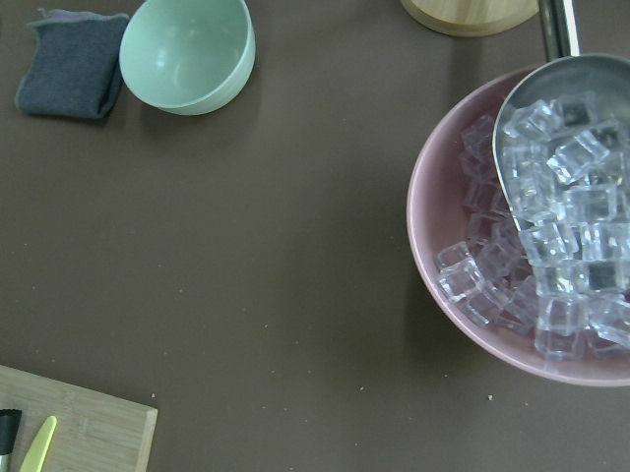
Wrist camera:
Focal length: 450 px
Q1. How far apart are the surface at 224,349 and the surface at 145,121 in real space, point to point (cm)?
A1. Estimated: 26cm.

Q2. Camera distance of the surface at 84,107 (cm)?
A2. Estimated at 49cm.

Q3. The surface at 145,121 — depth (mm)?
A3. About 483mm.

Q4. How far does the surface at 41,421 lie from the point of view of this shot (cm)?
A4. I'd say 42cm.

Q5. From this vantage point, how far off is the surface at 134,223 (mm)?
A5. Around 460mm.

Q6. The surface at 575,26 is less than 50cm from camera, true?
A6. Yes.

